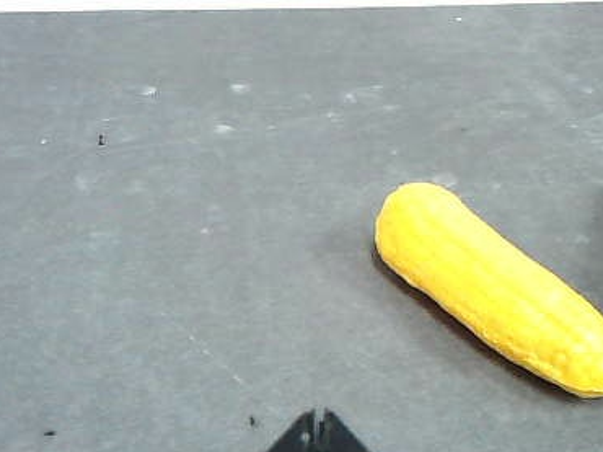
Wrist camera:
the spot at 258,74 farther than the spot at 536,299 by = 0.295m
true distance the spot at 258,74 to the spot at 536,299 = 0.350m
the long corn cob seen at 501,288 camera range = 0.288m
Distance (the spot at 237,132, the long corn cob seen at 501,288) = 0.246m
farther from lens, the spot at 96,155 or the spot at 118,315 = the spot at 96,155
the spot at 61,26 observed depth = 0.659m
the spot at 316,170 depth value = 0.446m
range to the spot at 237,132 = 0.486m
